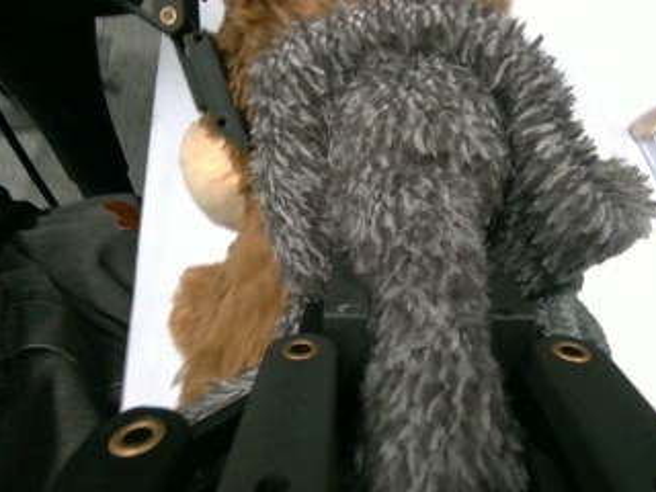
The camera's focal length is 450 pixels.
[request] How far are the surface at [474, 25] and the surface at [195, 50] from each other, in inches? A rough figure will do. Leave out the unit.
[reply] 4
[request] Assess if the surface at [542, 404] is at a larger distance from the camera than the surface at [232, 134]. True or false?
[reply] False
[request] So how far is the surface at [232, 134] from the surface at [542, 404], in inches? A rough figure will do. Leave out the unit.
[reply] 5
